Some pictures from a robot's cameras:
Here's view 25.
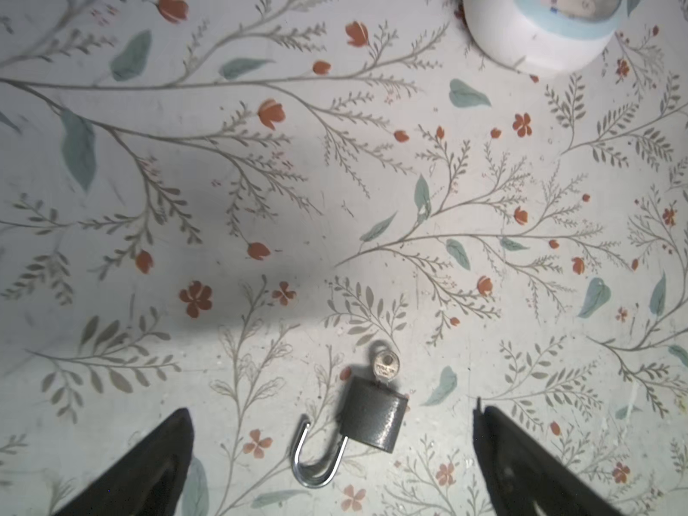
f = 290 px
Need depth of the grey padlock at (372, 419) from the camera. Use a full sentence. The range from the camera to the grey padlock at (372, 419) is 6.3 in.
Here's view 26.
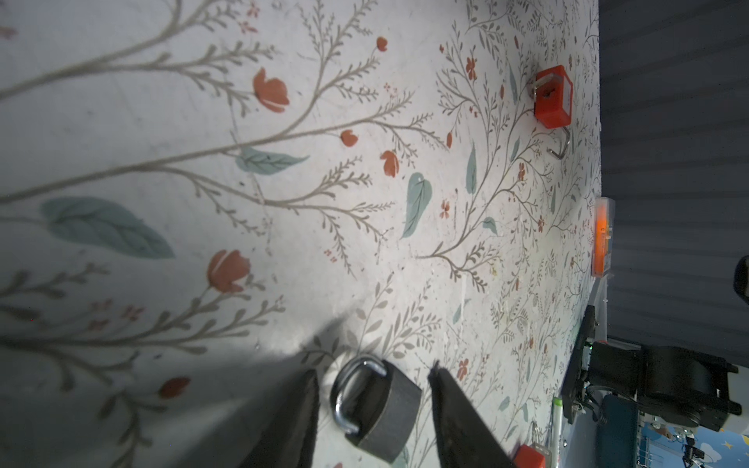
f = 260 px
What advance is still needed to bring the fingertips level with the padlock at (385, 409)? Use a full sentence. The along-axis distance from the fingertips to the padlock at (385, 409) works out to 0.2 in.
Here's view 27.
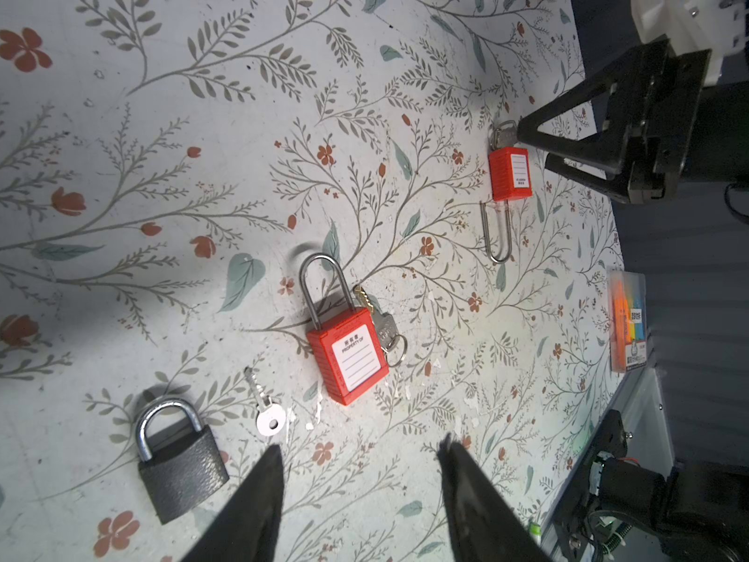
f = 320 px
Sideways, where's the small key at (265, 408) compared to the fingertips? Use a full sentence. Lining my fingers up with the small key at (265, 408) takes a sideways move of 2.1 in left.
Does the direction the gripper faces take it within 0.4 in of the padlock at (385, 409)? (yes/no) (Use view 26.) no
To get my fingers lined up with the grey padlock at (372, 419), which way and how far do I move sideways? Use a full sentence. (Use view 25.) In the left-right direction, the grey padlock at (372, 419) is displaced from the claw by 0.9 in right.
